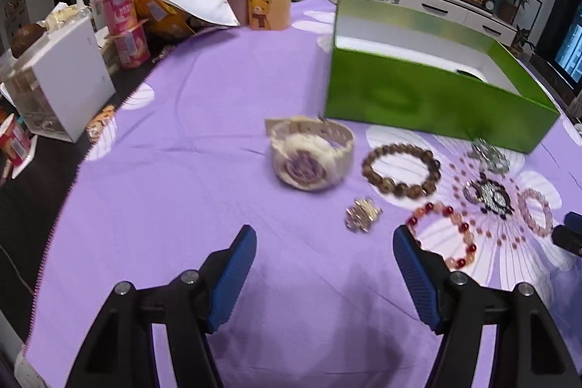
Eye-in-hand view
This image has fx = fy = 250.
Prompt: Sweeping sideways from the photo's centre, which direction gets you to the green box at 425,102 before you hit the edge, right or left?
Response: right

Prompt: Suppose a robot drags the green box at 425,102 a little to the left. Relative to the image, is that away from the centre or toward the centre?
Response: toward the centre

